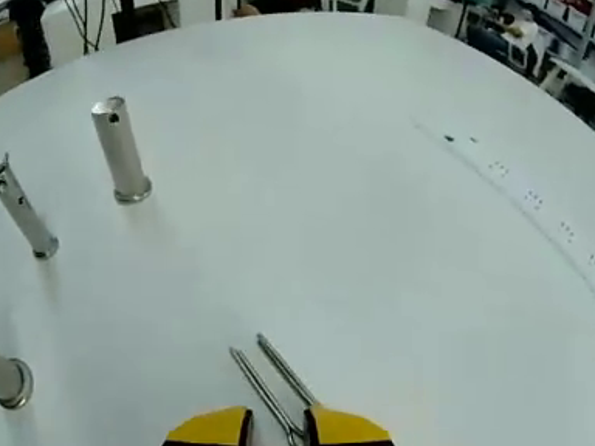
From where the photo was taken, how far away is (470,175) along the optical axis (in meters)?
0.247

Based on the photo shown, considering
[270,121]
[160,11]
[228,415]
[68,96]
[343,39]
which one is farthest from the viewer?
[160,11]

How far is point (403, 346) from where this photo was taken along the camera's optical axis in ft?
0.466

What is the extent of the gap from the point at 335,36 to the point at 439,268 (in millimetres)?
462

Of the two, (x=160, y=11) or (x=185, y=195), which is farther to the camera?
(x=160, y=11)

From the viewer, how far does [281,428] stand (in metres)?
0.112

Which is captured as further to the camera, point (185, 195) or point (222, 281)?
point (185, 195)

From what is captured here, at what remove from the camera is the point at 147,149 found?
0.225 meters

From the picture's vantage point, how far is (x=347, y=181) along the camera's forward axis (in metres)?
0.217

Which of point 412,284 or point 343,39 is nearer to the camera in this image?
point 412,284

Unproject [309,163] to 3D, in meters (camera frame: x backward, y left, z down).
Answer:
(-0.227, -0.009, -0.042)

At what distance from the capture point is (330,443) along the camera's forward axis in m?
0.076

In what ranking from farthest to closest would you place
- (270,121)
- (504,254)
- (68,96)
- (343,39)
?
1. (343,39)
2. (68,96)
3. (270,121)
4. (504,254)

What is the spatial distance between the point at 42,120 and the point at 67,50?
1687 mm

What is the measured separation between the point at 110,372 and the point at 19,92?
0.470 metres

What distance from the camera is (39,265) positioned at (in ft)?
0.481

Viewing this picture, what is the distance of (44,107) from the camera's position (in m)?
0.282

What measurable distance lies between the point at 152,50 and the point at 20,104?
0.658ft

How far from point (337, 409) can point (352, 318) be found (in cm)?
4.5

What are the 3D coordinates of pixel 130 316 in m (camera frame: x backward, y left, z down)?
(-0.136, 0.078, 0.043)

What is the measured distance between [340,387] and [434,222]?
0.412 feet

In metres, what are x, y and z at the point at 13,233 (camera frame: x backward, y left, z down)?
(-0.160, 0.190, 0.000)

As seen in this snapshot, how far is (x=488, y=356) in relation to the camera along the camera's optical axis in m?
0.141
